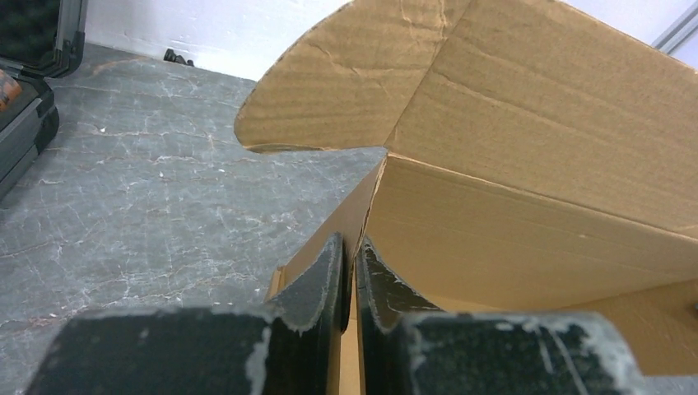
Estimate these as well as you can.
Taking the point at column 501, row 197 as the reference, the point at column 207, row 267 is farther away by 5.8 in.
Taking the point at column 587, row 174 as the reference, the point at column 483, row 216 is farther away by 1.3 in.
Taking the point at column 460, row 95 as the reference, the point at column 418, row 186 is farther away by 1.8 in.
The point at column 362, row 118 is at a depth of 4.8 in.
